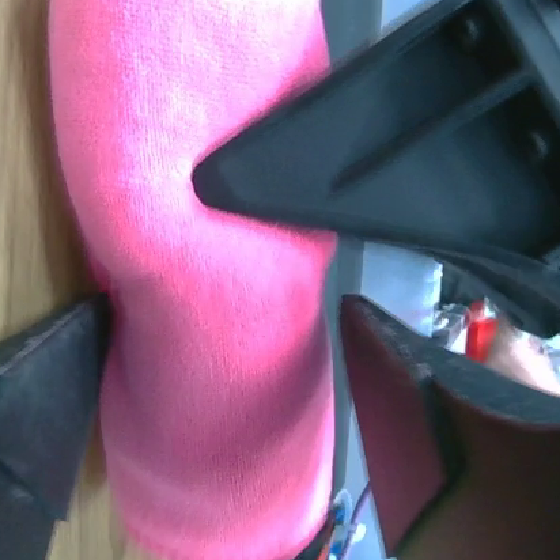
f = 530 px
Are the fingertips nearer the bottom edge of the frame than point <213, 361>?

No.

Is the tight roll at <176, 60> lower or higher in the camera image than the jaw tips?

The tight roll at <176, 60> is higher in the camera image.

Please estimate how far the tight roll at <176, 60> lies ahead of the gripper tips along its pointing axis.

Estimated 2.5 centimetres.

